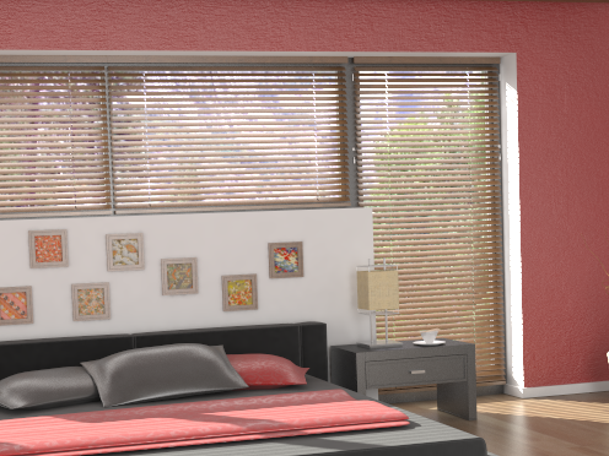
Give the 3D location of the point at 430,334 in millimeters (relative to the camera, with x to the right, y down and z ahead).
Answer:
(694, 588, 6034)

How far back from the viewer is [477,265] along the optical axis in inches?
271

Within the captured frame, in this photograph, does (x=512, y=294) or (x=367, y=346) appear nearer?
(x=367, y=346)

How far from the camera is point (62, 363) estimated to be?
5547mm

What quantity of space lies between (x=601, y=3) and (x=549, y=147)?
95 cm

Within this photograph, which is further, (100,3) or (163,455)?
(100,3)

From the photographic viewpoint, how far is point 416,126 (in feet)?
22.0

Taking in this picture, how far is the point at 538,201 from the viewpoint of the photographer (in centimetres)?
676

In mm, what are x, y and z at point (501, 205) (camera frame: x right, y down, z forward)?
(1229, -137, 6917)

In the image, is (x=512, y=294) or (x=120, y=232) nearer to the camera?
(x=120, y=232)

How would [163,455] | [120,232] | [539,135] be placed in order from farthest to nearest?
[539,135], [120,232], [163,455]

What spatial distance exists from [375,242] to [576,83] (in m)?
1.58

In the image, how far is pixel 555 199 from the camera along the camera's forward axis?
6.80 m

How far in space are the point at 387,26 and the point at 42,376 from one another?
2.90 meters

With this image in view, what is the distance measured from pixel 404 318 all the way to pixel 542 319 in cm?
86

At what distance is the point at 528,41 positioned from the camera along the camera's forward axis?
6749 millimetres

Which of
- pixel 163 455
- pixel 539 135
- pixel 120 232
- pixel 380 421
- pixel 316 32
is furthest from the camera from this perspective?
pixel 539 135

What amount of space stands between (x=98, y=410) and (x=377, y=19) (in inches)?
114

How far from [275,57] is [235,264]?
126cm

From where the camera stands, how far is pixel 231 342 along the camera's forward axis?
19.2 feet

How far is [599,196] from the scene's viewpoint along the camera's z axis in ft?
22.6

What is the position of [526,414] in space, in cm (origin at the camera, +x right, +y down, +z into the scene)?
(124, 105, 613)

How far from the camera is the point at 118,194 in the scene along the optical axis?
611 cm
